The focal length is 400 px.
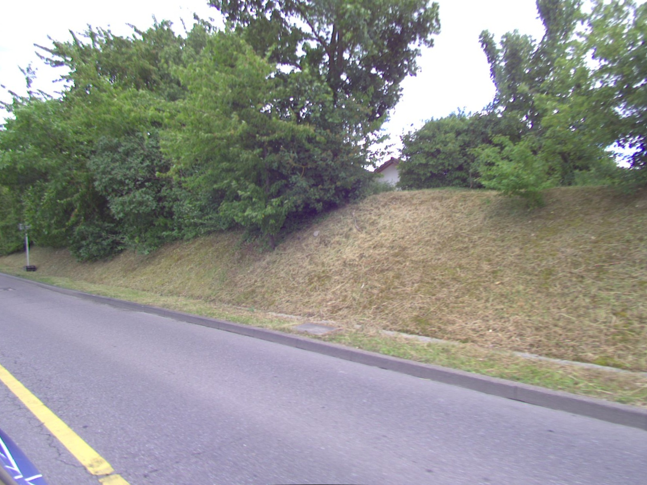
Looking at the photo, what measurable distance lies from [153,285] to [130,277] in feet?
6.72

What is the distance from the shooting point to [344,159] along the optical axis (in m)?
10.1

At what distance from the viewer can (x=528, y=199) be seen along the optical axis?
27.0 feet

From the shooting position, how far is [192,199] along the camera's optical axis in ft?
46.7

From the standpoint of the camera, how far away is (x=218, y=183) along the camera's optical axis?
37.4 ft

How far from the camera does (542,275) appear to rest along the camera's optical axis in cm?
638

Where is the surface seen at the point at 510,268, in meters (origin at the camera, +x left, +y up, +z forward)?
(-3.14, -0.43, 6.80)

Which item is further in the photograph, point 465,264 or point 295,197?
point 295,197

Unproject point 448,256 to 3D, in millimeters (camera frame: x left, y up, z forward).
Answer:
(-2417, -267, 7826)

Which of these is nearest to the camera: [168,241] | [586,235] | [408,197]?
[586,235]

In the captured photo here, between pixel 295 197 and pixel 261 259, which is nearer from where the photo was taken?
pixel 295 197

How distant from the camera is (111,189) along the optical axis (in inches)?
568

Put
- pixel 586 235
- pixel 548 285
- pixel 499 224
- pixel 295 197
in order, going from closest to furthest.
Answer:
pixel 548 285 < pixel 586 235 < pixel 499 224 < pixel 295 197

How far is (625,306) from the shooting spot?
17.5 ft

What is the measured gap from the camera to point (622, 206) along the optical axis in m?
7.18

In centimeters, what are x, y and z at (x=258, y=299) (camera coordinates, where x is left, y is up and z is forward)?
(148, -125, 914)

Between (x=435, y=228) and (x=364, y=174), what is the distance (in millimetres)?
3059

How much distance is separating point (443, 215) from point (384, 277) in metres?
2.34

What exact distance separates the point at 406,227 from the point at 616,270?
4.18 meters

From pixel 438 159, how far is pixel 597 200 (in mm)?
4157

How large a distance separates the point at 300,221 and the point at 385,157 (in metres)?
2.84

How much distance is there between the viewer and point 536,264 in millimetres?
6668

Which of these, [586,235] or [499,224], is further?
[499,224]
